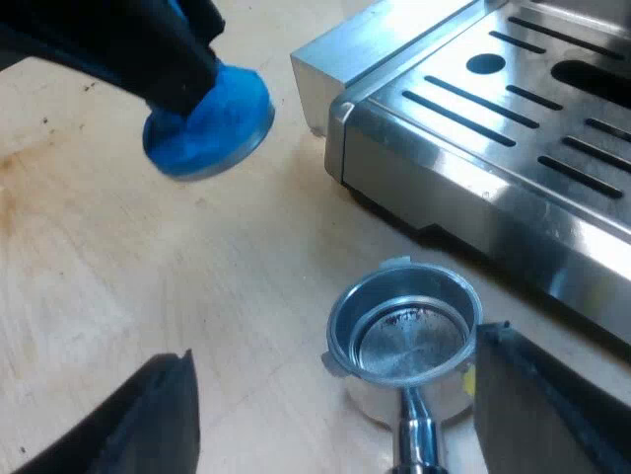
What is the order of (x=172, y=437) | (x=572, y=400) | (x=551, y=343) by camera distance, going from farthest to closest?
(x=551, y=343), (x=172, y=437), (x=572, y=400)

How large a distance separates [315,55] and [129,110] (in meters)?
0.168

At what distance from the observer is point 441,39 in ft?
1.075

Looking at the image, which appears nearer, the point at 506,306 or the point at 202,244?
the point at 506,306

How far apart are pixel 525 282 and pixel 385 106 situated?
10.7cm

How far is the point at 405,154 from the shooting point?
275mm

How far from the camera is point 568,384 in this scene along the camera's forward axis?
0.290 ft

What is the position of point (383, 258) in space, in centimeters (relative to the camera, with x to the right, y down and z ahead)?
(3.0, 0.5, 30.5)

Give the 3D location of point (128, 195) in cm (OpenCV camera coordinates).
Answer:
(-12.2, -3.3, 37.7)

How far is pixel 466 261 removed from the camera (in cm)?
29.4

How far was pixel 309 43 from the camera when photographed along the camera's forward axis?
14.10 inches

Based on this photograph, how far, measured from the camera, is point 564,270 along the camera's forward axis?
0.230 metres

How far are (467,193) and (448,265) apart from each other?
5.2cm

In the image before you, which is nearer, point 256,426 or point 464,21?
point 256,426

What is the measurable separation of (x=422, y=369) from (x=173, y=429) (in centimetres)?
14.4

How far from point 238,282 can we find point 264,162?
0.313ft

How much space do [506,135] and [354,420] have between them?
5.43 inches

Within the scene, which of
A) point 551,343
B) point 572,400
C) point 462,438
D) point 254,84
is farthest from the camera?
point 551,343

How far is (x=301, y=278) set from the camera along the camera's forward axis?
30.6 cm

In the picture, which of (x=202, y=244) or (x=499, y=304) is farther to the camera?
(x=202, y=244)

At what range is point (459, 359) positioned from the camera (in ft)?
0.691

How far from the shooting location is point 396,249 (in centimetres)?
30.7

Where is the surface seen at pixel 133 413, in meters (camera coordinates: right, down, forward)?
(-0.029, 0.025, 0.092)
